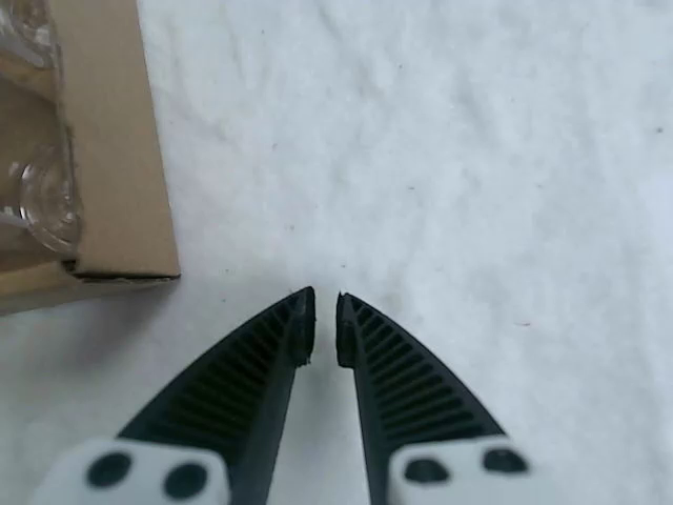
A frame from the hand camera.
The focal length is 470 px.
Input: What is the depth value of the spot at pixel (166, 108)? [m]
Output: Approx. 0.184 m
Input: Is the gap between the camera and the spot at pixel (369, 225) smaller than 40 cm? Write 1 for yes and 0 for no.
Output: 1
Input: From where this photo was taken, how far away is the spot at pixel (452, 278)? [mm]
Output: Approx. 172 mm
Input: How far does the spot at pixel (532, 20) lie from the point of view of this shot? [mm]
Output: Approx. 180 mm
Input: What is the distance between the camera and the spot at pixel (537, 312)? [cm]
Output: Approx. 17.0 cm
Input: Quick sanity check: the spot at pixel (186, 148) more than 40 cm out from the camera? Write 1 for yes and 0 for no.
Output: 0
